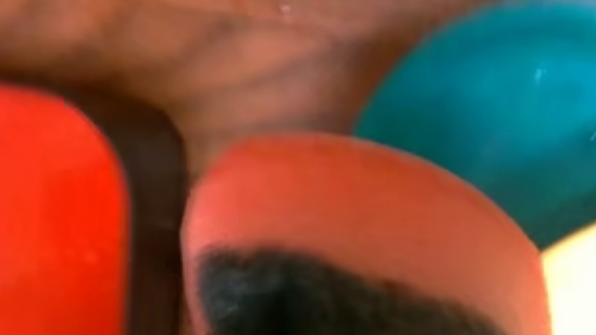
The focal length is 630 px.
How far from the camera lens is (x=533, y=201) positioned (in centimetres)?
15.4

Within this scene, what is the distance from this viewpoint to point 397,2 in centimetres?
15.9

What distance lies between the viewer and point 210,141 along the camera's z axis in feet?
0.596

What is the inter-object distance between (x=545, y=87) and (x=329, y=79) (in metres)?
0.054

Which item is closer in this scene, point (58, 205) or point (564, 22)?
point (564, 22)

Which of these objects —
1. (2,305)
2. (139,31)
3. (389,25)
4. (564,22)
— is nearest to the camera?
(564,22)

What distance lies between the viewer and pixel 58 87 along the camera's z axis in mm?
189

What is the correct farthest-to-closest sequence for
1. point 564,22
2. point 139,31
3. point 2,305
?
point 2,305
point 139,31
point 564,22

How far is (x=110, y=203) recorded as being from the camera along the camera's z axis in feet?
0.628

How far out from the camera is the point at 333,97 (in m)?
0.168

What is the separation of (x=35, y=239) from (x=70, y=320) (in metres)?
0.029

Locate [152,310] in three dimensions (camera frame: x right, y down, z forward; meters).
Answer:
(-0.043, 0.043, 0.185)

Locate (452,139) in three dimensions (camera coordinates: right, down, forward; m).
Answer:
(0.039, -0.007, 0.155)

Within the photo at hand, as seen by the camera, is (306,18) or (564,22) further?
(306,18)

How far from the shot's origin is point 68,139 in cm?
19.2

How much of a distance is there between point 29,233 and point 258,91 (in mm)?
92

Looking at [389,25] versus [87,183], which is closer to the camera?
[389,25]

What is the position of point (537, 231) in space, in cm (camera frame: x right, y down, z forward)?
(6.0, 1.6, 15.5)

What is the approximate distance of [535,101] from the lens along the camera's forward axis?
15.0cm

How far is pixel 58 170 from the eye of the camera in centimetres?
19.5

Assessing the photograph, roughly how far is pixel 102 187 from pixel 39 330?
0.060 metres

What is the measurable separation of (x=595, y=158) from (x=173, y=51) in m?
0.115
